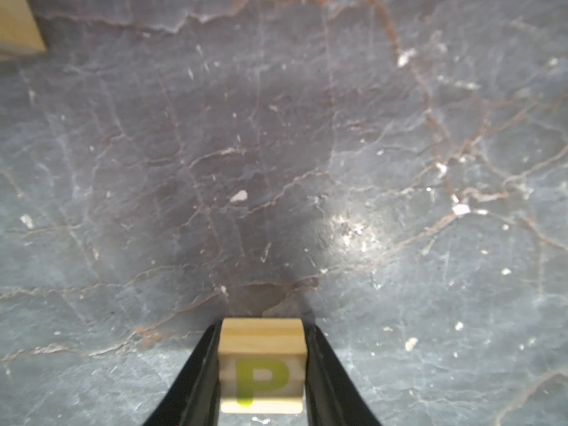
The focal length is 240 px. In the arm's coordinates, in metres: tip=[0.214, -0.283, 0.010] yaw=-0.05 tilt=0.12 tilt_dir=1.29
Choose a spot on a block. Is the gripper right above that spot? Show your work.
Block: pixel (262, 348)
Where the gripper would land: (262, 339)
Error right in the picture: about 0.000 m
Error up in the picture: about 0.009 m, after correcting for the viewing angle (in raw pixels, the point is below the landing spot)
Picture right, in the arm's axes = (cos(yaw), sin(yaw)) = (cos(-0.05), sin(-0.05)) = (0.999, -0.050)
Picture up, in the arm's axes = (-sin(yaw), cos(yaw)) = (0.050, 0.999)
Move = error right * picture right + error up * picture up = 0.000 * (0.999, -0.050) + 0.009 * (0.050, 0.999) = (0.000, 0.009) m
Goal = tip + move = (0.214, -0.283) + (0.000, 0.009) = (0.214, -0.274) m
Length of the move = sqrt(0.000^2 + 0.009^2) = 0.009 m
Lined up (within 0.02 m)? 0.009 < 0.02, so yes
